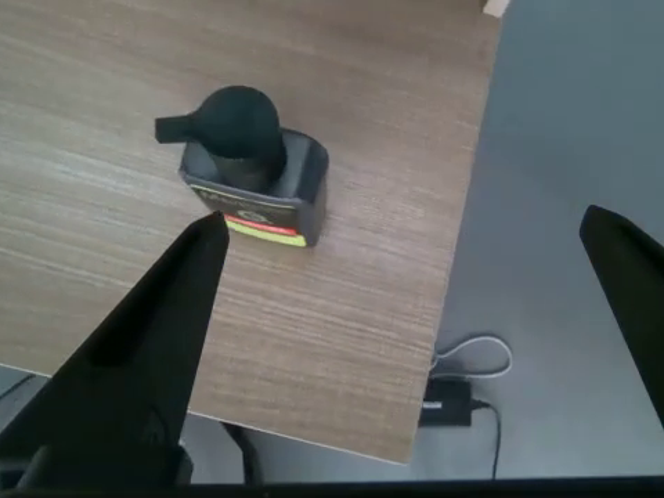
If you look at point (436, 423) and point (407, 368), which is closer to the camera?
point (407, 368)

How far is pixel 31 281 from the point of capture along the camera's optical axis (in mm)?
304

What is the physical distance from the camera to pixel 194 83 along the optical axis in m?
0.339

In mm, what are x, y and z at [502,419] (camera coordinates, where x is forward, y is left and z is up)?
(962, -373, -373)

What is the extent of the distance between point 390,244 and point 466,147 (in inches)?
3.68

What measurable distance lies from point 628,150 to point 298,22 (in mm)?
1077

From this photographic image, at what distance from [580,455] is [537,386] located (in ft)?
0.559

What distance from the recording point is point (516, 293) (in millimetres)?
1020

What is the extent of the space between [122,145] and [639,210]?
116.4 centimetres

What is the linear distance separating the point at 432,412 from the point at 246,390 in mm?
758

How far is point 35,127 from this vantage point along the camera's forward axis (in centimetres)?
33.0

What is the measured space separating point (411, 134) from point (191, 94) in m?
0.162

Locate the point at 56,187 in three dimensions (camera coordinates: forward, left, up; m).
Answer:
(0.319, 0.185, 0.041)

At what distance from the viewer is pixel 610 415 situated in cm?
96.4

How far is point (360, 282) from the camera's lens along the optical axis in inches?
11.99

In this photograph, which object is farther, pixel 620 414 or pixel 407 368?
pixel 620 414

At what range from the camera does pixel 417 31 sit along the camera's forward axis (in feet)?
1.143

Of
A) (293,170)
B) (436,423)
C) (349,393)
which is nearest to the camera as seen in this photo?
(293,170)

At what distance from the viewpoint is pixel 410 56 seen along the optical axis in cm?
34.3

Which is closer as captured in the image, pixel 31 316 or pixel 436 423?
pixel 31 316

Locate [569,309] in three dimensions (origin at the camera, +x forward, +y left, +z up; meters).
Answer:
(1.013, -0.552, -0.140)

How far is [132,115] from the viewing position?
0.332 m

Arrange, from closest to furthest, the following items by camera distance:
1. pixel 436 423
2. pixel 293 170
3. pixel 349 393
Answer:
pixel 293 170 → pixel 349 393 → pixel 436 423
